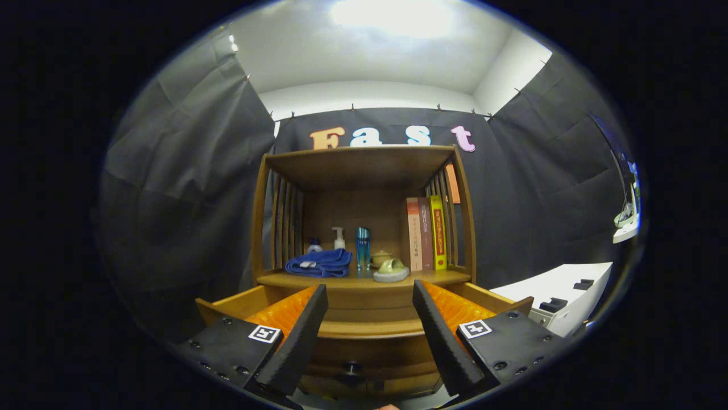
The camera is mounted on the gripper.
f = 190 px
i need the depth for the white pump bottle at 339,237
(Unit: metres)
0.756 metres
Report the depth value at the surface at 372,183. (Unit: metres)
0.758 metres
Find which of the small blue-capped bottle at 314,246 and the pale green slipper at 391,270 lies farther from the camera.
the small blue-capped bottle
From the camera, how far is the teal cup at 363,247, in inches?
28.2 inches
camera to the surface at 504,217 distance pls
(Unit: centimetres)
113.5 centimetres
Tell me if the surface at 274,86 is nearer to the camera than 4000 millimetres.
yes
